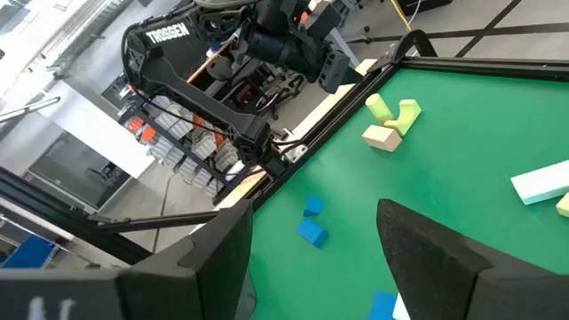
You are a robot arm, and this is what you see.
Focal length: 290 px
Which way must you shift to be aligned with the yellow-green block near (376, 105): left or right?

Right

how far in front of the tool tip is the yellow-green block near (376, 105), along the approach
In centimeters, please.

41.9 cm

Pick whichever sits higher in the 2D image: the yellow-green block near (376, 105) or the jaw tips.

The yellow-green block near (376, 105)

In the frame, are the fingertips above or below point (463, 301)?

Above

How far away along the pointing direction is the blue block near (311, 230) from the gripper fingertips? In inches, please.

12.0 in

